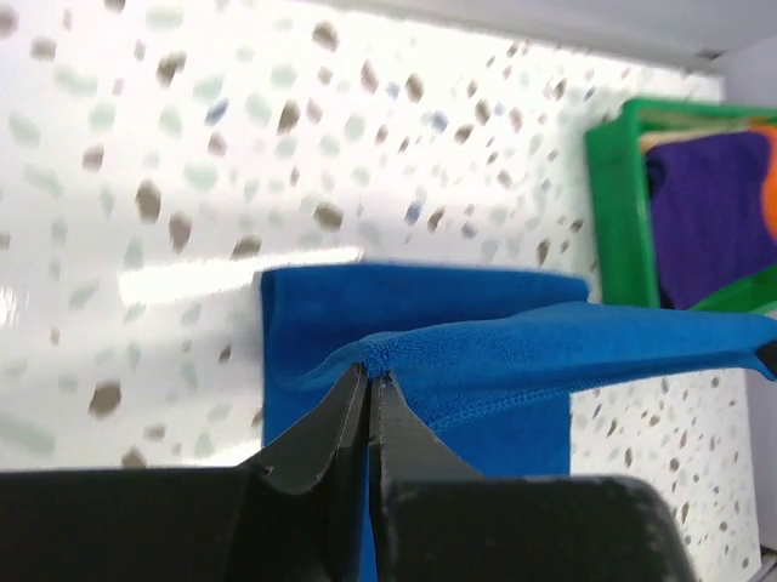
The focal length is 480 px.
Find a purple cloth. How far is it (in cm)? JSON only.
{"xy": [713, 241], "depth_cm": 53.7}
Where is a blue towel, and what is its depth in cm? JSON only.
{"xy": [489, 351], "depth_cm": 17.2}
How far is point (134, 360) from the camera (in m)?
0.265
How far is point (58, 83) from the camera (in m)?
0.248
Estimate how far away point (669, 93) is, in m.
0.569
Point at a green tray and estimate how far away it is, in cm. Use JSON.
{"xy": [616, 163], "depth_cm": 44.3}
